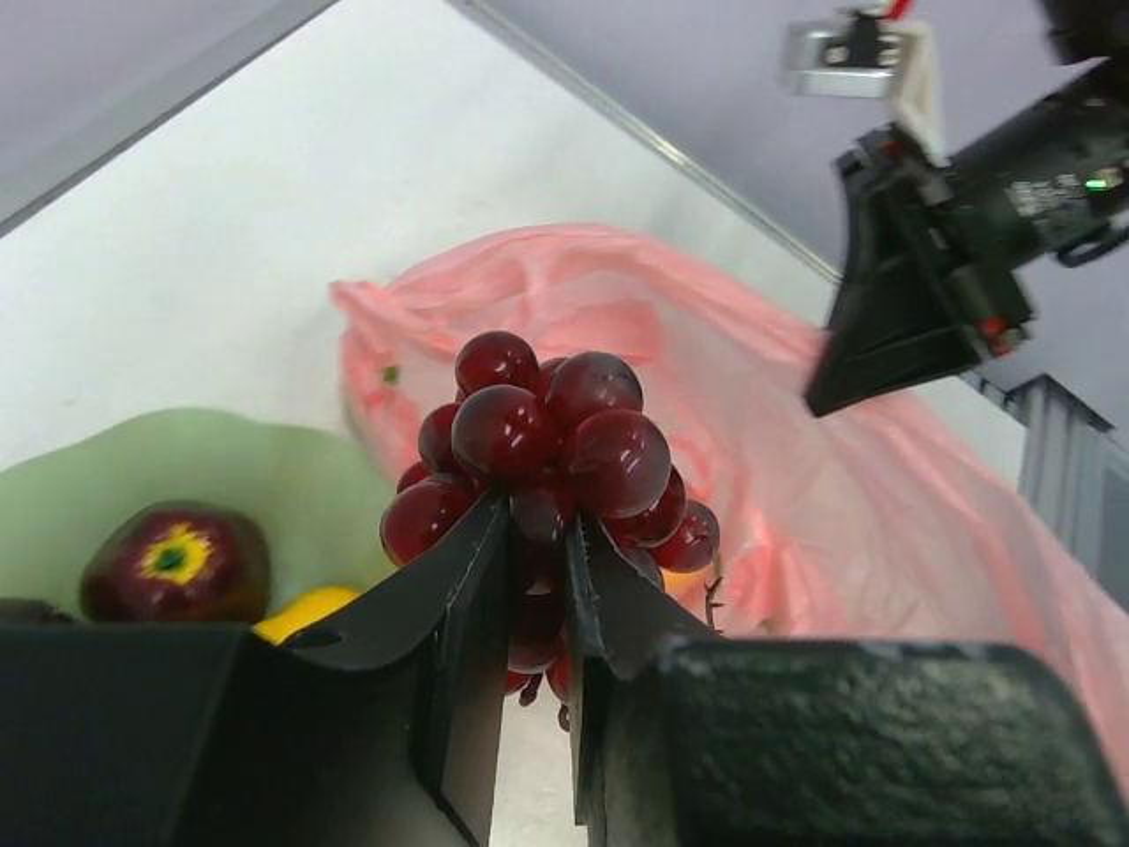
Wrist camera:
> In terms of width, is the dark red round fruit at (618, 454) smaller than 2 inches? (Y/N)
Y
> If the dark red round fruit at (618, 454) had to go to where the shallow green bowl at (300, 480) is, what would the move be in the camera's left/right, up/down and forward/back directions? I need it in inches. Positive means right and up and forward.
-5.4, -0.8, +8.3
